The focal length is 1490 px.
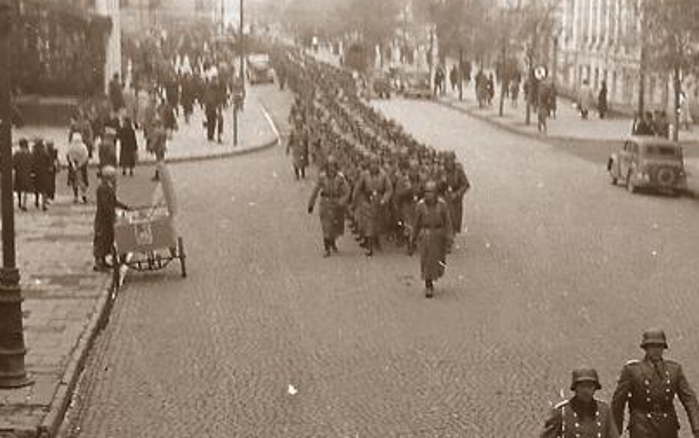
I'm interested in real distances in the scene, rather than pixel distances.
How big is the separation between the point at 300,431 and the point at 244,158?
2792 centimetres

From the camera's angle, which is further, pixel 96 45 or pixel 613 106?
pixel 613 106

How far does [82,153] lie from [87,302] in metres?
11.2

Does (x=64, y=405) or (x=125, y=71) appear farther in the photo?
(x=125, y=71)

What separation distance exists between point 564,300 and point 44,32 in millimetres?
33075

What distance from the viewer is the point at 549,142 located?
47.1m

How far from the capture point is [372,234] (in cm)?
2279

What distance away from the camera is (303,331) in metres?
16.9

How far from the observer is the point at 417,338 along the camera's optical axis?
1653cm

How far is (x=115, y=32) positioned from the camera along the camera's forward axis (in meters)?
58.1

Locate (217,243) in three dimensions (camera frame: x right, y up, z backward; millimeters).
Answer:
(-2142, -392, -24104)

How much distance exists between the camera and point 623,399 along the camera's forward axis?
10107 millimetres

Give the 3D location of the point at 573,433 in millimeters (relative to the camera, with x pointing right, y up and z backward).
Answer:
(1367, -1309, -9037)

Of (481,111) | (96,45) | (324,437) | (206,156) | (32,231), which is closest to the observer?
(324,437)

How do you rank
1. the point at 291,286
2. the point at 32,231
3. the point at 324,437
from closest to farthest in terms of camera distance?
the point at 324,437 < the point at 291,286 < the point at 32,231

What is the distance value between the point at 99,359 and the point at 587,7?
186ft

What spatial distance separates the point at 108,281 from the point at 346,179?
6242mm

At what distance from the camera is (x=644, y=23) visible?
3560 cm

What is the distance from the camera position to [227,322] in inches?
689

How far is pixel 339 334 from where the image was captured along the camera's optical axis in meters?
16.7

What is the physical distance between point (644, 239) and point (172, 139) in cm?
2218

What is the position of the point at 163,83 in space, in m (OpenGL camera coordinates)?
(-7.09, 5.14, -56.87)

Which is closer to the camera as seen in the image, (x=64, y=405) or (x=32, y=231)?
(x=64, y=405)
